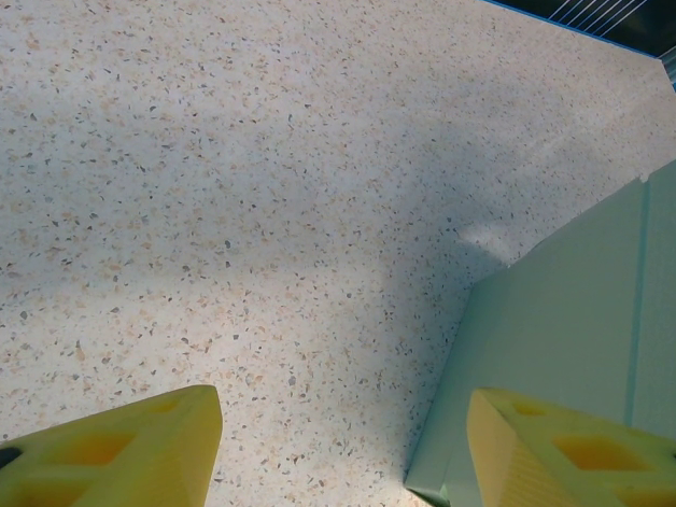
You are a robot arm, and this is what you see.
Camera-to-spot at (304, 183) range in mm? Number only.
272
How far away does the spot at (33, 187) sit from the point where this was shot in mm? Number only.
203
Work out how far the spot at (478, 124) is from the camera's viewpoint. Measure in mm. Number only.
375
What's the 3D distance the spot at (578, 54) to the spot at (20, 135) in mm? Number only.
572
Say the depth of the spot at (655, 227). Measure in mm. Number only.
151
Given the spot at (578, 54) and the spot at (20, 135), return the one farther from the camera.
spot at (578, 54)
